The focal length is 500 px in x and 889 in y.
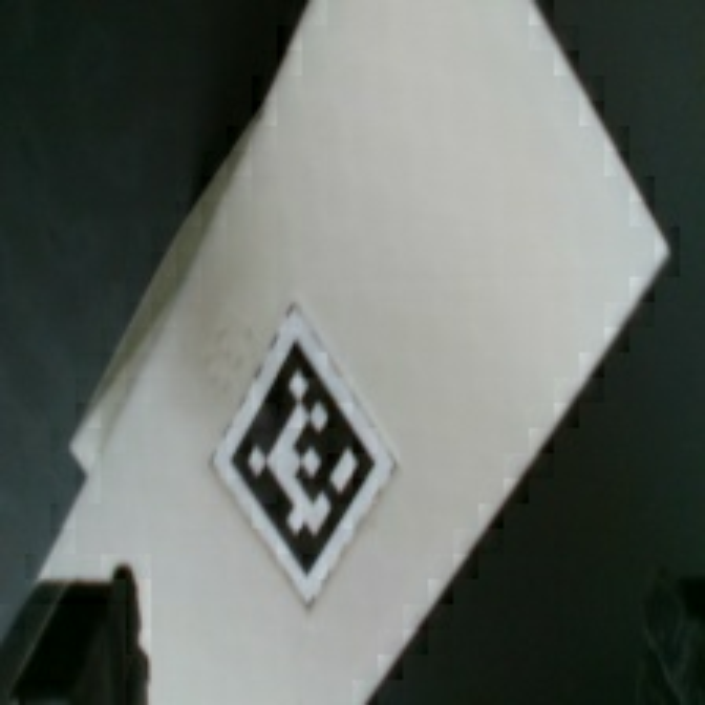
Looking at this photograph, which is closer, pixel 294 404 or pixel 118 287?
pixel 294 404

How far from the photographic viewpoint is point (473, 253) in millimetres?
84

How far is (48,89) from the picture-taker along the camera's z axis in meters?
0.234

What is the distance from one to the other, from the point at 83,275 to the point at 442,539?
0.227m

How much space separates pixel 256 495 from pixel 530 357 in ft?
0.171

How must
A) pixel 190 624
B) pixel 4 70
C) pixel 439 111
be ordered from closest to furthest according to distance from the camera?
pixel 439 111
pixel 190 624
pixel 4 70

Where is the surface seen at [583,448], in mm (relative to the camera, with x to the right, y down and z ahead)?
(127, 32, 280)

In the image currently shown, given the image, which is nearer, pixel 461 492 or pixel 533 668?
pixel 461 492

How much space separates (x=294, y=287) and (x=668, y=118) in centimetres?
23.6

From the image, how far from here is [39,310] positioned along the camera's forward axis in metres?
0.256

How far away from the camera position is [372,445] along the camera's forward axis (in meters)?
0.091

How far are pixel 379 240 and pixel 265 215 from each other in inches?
0.77

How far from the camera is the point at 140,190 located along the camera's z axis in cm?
24.7

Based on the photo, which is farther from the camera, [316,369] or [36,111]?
[36,111]

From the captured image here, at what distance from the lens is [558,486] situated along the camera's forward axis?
0.287m

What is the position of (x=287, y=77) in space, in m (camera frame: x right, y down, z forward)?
(-0.011, -0.025, 0.081)

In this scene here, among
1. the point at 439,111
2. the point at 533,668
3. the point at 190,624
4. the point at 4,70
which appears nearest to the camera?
the point at 439,111

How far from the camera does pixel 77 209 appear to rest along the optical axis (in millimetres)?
247

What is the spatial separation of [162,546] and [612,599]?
0.286 m

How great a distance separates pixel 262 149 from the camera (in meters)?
0.083

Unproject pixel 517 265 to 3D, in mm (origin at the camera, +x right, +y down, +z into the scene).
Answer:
(27, -8, 84)

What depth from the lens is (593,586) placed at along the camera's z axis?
29.9 cm

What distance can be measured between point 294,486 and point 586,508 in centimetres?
24.5
